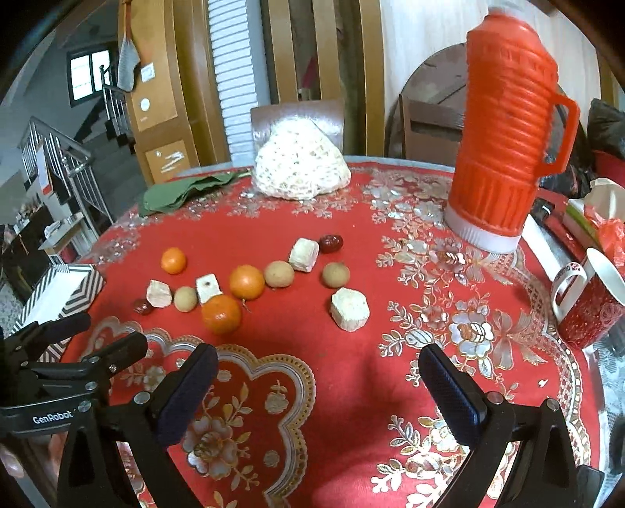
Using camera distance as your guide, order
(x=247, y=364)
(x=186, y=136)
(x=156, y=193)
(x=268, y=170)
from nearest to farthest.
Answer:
(x=247, y=364) → (x=268, y=170) → (x=156, y=193) → (x=186, y=136)

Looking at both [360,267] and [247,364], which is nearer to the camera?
[247,364]

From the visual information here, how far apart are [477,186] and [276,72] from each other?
3.033ft

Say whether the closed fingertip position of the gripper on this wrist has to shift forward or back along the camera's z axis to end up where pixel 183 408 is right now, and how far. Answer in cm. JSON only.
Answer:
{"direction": "back", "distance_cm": 5.9}

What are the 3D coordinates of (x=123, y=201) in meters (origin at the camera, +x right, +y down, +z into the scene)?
(-1.885, -0.746, 1.732)

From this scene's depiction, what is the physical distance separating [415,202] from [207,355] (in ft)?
1.190

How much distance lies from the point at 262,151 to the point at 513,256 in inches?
16.06

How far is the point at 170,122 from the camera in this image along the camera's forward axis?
0.779 m

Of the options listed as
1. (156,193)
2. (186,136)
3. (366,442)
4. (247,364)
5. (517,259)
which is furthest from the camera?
(186,136)

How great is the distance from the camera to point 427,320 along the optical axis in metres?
0.193

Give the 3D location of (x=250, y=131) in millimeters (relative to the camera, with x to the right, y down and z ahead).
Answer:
(-285, -651, 901)

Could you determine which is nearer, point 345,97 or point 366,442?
point 366,442

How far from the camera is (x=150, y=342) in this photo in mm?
192

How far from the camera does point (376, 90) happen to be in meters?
0.704

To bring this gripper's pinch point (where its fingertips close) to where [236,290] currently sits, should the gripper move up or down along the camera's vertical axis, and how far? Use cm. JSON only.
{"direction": "up", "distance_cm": 2.5}

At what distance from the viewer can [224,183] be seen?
435mm

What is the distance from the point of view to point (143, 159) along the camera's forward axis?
36.04 inches

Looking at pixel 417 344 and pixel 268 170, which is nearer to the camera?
pixel 417 344

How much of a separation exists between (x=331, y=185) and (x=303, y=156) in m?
0.065

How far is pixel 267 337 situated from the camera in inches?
7.68

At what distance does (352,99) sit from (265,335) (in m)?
1.075

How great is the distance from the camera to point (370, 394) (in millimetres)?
153

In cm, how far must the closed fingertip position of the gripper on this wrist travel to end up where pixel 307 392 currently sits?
5.5

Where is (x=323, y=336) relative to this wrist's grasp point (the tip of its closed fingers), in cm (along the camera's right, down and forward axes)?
(0.6, 1.2, 6.3)

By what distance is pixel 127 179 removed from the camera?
1.889m

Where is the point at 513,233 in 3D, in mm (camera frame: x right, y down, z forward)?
(256, -57, 227)

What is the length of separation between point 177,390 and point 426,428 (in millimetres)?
153
